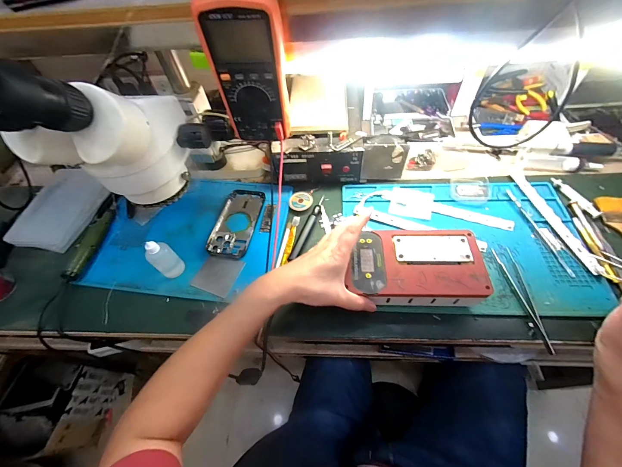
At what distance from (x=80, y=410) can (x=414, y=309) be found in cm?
112.2

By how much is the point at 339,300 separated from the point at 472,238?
0.210 metres

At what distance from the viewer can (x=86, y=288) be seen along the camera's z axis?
17.28 inches

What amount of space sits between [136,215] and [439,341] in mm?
565

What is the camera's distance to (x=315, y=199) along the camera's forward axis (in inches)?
20.41

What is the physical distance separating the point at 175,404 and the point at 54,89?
0.987ft

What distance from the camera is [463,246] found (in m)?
0.378

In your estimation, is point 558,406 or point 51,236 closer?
point 51,236

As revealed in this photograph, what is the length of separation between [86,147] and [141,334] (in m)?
0.300

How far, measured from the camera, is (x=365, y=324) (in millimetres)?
410

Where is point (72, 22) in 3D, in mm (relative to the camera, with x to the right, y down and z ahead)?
(-287, -254, 328)

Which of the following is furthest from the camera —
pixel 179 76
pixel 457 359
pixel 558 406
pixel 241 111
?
pixel 558 406

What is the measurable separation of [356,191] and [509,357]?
15.58 inches

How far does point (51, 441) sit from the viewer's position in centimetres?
80.7

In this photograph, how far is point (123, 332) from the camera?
1.375ft

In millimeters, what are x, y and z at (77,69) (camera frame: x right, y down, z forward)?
(-606, -427, 710)

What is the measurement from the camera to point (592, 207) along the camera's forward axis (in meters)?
0.454

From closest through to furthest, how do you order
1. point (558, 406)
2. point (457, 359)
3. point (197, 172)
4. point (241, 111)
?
point (241, 111)
point (457, 359)
point (197, 172)
point (558, 406)

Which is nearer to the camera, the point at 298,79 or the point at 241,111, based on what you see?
the point at 241,111

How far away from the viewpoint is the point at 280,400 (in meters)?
0.976

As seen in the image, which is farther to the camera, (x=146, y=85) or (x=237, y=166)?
(x=146, y=85)

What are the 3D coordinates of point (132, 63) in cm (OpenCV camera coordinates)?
(-42.3, -40.1, 64.4)

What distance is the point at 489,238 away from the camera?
1.471ft
